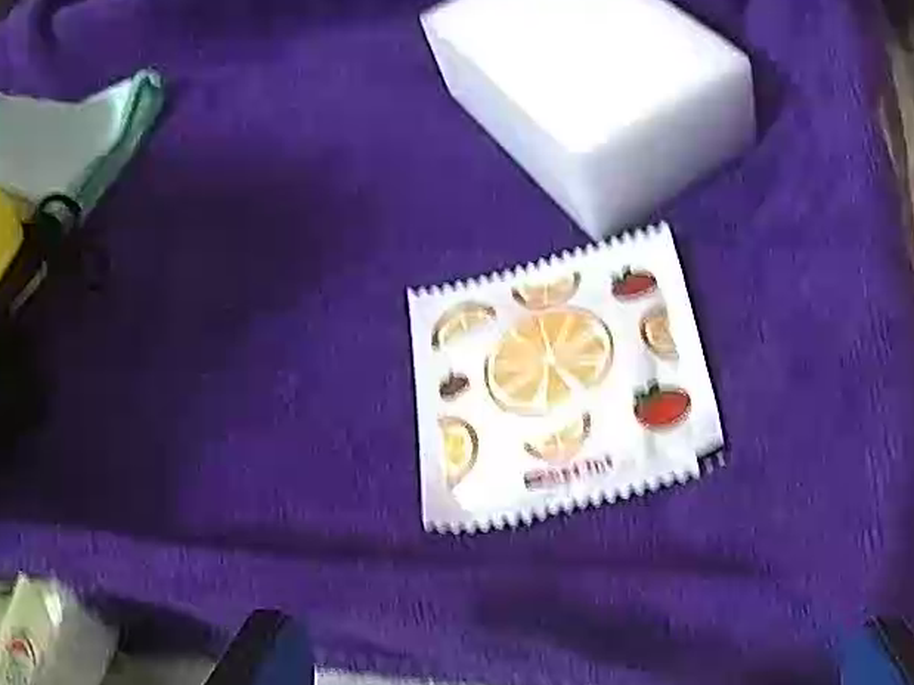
1. Give a pixel on the fruit-print packet, and its distance along the optical axis in mm.
[560, 380], 193 mm
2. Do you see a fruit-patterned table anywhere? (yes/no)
no
3. Locate the white sponge block and estimate the distance from the camera (mm).
[588, 95], 198 mm
